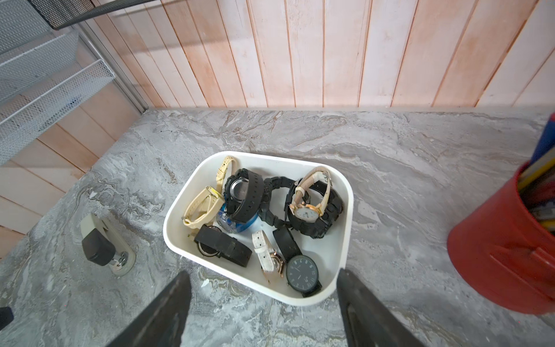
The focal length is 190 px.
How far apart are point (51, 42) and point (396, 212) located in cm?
75.5

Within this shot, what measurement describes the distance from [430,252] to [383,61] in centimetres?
30.6

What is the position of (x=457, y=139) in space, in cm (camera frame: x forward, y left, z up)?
(32.0, -31.6, 4.8)

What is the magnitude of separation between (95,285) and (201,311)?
0.695ft

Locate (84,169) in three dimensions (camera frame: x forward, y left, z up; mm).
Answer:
(550, 517, 3)

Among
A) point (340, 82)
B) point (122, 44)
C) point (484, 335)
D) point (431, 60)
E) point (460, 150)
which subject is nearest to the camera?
point (484, 335)

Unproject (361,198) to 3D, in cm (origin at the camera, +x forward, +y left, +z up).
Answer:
(29.9, -14.6, -4.0)

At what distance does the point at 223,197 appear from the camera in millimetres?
299

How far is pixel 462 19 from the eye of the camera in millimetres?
285

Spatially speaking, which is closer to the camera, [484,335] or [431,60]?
[484,335]

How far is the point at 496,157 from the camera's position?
0.287 m

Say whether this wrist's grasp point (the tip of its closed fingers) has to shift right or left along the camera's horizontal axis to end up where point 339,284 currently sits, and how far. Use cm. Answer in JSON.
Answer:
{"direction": "right", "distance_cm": 3.5}

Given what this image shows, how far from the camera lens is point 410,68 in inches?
13.71

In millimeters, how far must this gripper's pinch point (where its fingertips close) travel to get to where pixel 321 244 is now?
192

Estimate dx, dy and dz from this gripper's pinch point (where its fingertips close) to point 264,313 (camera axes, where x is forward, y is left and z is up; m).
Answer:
(0.151, 0.003, -0.117)

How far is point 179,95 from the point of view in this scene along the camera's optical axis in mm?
603

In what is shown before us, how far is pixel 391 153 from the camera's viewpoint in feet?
1.095

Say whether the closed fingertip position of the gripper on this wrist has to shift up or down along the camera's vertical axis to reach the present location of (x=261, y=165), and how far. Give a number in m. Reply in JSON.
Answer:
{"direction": "up", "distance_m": 0.060}

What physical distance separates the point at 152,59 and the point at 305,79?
1.410 feet

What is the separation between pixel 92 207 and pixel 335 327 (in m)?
0.540

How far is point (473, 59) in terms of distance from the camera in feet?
1.013

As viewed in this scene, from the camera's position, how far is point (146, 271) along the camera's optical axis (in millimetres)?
322

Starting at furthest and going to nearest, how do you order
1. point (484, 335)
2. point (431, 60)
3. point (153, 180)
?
point (153, 180) → point (431, 60) → point (484, 335)

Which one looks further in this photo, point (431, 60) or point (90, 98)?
point (90, 98)

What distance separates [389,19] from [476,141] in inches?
9.09

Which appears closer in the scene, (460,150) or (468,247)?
(468,247)

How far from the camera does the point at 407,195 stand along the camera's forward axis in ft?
0.933
